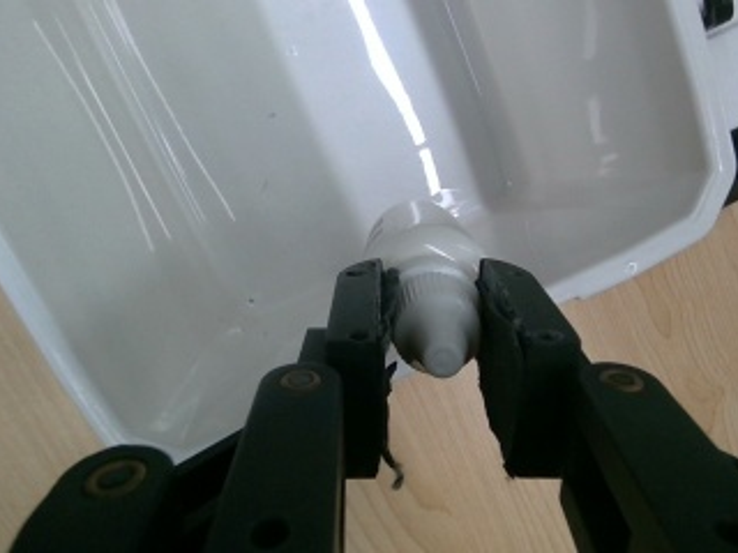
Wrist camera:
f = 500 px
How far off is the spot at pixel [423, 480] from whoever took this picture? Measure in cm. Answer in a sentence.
The estimated depth of the spot at pixel [423, 480] from the camera is 27.2 centimeters.
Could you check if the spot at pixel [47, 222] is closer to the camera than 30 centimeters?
yes
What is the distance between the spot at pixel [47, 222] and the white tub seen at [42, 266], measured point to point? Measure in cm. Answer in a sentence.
A straight line from the spot at pixel [47, 222] to the white tub seen at [42, 266] would be 2.2 centimeters long.
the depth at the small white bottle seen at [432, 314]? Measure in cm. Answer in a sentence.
The distance from the camera to the small white bottle seen at [432, 314] is 9.5 centimeters.
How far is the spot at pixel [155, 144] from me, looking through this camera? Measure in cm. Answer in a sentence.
The z-distance from the camera to the spot at pixel [155, 144] is 23.4 centimeters.
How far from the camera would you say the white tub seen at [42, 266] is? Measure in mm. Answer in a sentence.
The estimated depth of the white tub seen at [42, 266] from the camera is 127 millimeters.
